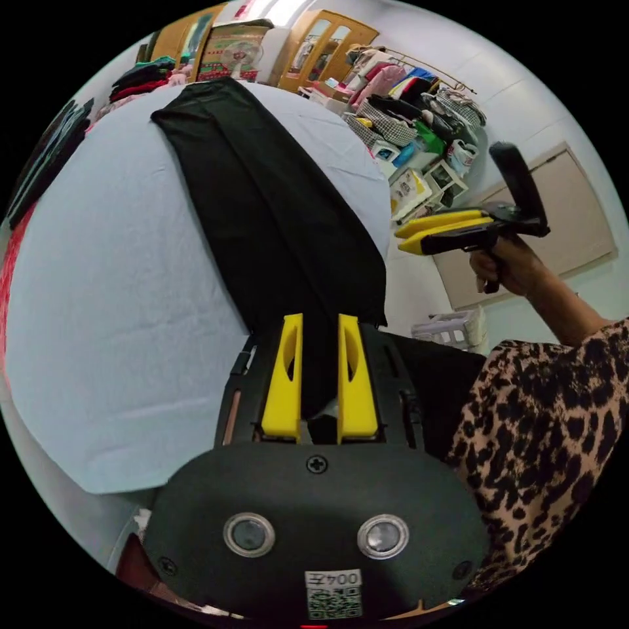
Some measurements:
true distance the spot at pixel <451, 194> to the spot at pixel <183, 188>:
88.3 inches
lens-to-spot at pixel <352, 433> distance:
2.4 inches
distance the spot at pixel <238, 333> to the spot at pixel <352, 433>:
6.6 inches
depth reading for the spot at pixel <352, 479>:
1.6 inches
